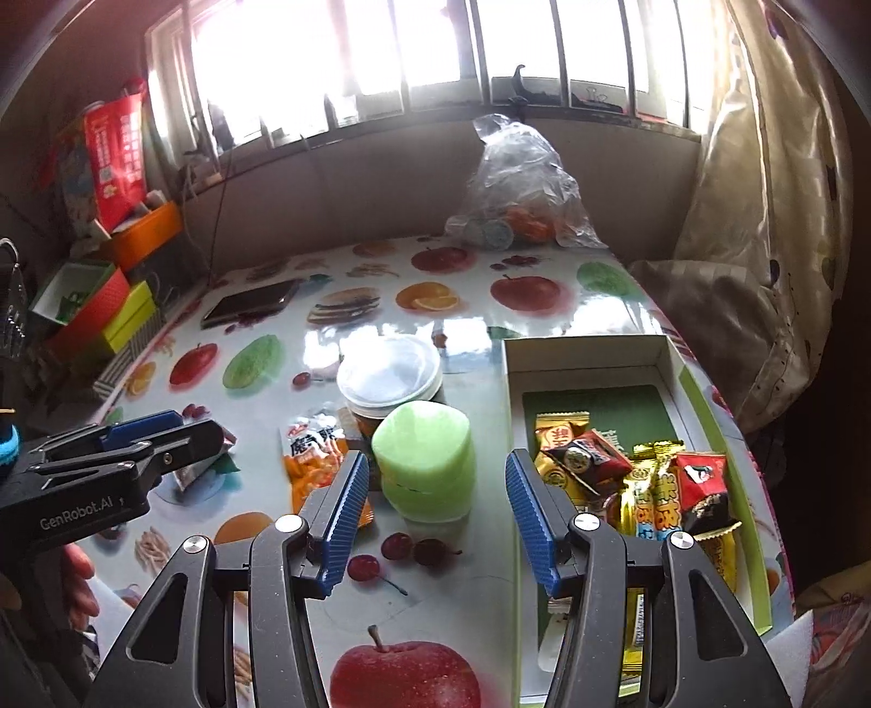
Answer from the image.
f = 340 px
**Question:** Is the light green container @ (422,446)'s width bigger than 2 cm?
A. No
B. Yes
**Answer:** B. Yes

**Question:** If you measured straight from the light green container @ (422,446) to the orange snack packet @ (313,443) with a ruler, what would you get?
A. 6.6 cm
B. 12.2 cm
**Answer:** B. 12.2 cm

**Question:** What's the depth of the orange snack packet @ (313,443) in this frame?
A. 24.4 cm
B. 11.0 cm
C. 7.4 cm
D. 16.4 cm
**Answer:** A. 24.4 cm

